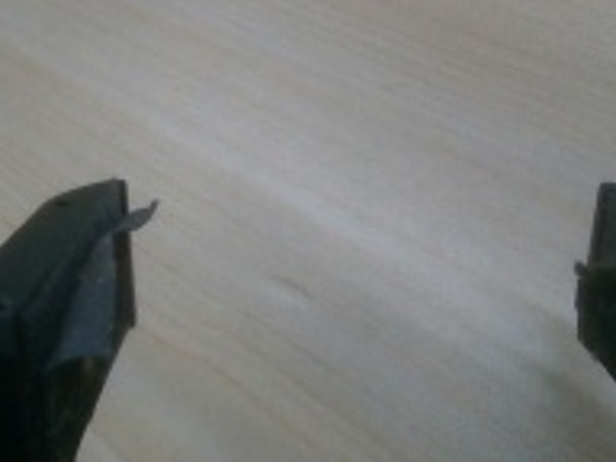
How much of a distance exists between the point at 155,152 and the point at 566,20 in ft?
0.31

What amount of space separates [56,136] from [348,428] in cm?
9.6

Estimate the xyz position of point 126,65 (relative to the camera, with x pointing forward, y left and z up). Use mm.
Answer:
(168, 45, 41)

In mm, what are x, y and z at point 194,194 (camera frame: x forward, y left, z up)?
(150, 25, 8)

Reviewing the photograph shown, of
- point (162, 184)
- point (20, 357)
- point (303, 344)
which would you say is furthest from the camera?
point (162, 184)

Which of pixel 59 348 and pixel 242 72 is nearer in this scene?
pixel 59 348

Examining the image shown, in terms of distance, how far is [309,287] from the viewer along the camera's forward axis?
0.448 feet

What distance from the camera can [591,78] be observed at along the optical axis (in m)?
0.14

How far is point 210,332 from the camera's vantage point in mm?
137

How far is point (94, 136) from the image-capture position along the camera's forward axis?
161 mm

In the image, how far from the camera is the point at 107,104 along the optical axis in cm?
16.4

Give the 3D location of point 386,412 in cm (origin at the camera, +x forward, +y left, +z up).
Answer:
(12.5, -1.4, -3.1)

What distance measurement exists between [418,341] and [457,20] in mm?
74

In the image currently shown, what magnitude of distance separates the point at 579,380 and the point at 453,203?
0.128ft

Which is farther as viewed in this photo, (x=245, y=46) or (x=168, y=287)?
(x=245, y=46)

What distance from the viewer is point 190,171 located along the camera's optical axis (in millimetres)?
152

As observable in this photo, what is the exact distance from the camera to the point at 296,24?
0.538 ft

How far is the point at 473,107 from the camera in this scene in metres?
0.15

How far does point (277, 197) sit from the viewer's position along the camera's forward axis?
0.478 ft

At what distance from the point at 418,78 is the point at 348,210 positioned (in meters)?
0.04

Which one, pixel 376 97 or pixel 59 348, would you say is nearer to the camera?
pixel 59 348

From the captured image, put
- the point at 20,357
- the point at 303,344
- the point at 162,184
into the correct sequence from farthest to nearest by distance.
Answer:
the point at 162,184
the point at 303,344
the point at 20,357
